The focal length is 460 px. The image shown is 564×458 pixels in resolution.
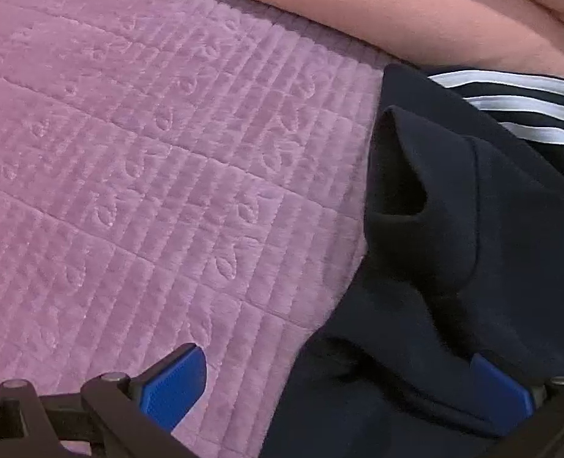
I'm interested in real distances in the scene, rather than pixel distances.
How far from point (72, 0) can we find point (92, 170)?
161 millimetres

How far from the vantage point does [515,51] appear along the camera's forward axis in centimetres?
26.9

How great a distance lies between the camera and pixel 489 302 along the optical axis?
21.1cm

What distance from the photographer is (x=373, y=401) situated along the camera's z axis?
190mm

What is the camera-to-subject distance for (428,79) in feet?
0.915

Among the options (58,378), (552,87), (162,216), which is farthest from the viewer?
(552,87)

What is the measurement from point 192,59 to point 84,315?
0.171m

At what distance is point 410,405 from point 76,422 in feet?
0.505

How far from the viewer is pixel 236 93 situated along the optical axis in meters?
0.270

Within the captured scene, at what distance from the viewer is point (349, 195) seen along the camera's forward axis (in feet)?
0.828

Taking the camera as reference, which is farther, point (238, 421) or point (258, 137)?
point (258, 137)

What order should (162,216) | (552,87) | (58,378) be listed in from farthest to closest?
(552,87) → (162,216) → (58,378)

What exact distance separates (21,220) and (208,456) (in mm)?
147

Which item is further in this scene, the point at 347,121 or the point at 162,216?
the point at 347,121

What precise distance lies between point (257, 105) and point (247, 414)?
0.571ft

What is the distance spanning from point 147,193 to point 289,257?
0.263ft

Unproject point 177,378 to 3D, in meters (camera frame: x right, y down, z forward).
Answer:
(-0.029, 0.040, 0.117)

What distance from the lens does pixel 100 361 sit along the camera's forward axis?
0.188m

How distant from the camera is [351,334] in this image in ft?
0.623

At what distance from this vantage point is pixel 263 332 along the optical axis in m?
0.209

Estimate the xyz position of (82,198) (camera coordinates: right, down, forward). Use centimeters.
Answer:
(-10.3, -1.6, 22.1)

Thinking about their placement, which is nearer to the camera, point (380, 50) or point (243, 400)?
point (243, 400)

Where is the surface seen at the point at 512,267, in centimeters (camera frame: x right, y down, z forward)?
(12.4, 2.1, 22.6)
